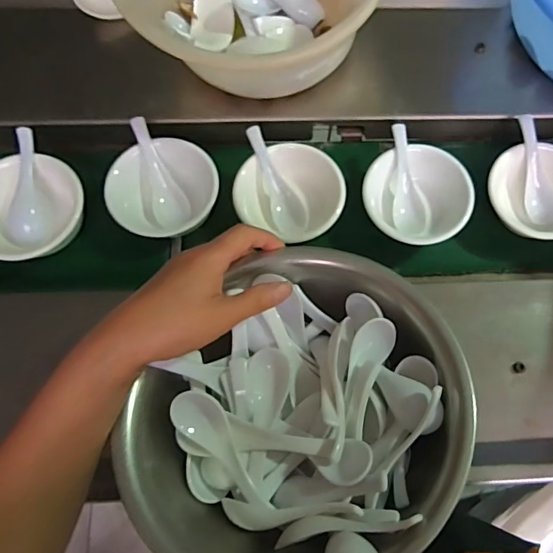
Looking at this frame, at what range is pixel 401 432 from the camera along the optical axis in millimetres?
344

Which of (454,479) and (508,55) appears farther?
(508,55)

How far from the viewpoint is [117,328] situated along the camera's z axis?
30.5cm

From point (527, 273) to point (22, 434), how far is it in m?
0.47

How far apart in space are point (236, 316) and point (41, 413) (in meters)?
0.13

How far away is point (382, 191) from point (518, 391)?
0.836 ft

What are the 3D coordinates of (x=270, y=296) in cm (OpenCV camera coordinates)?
(-0.1, 1.7, 34.2)

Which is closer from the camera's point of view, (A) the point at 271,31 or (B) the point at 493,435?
(B) the point at 493,435

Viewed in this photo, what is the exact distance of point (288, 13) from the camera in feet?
1.85

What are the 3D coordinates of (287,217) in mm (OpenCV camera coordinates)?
(17, -60, 517)

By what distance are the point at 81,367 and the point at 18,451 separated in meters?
0.06

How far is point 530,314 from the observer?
0.42 metres

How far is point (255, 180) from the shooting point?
524mm

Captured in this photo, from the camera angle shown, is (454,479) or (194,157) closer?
(454,479)

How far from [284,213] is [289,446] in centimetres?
25.6

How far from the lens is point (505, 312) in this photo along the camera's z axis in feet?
1.43

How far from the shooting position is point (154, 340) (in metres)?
0.31

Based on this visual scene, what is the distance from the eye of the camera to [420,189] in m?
0.50

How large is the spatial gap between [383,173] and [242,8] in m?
0.24

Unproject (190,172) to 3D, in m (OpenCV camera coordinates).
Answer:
(-0.082, -0.105, 0.535)

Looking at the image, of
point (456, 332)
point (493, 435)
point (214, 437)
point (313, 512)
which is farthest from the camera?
point (456, 332)

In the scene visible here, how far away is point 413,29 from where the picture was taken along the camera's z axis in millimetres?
581

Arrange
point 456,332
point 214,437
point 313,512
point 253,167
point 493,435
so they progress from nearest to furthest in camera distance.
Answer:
point 313,512 < point 214,437 < point 493,435 < point 456,332 < point 253,167
